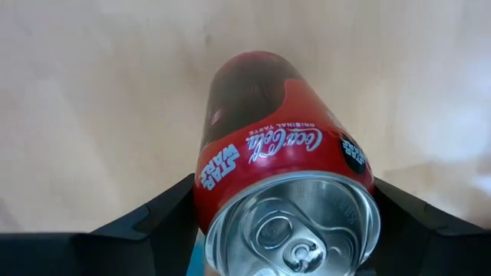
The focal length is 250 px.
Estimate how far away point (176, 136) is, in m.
0.198
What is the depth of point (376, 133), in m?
0.212
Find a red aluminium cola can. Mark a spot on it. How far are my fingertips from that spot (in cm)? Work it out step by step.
Where the fingertips would meet: at (270, 183), depth ~ 11.0 cm
Red aluminium cola can: at (288, 218), depth ~ 7.6 cm
Forward = object depth - fingertip depth = 7.6 - 11.0 = -3.4 cm
Right of the fingertips ~ 0.3 cm
Down from the fingertips ~ 0.5 cm
Distance = sqrt(forward**2 + right**2 + down**2) = sqrt((-3.4)**2 + 0.3**2 + 0.5**2) = 3.4 cm
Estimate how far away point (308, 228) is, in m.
0.077
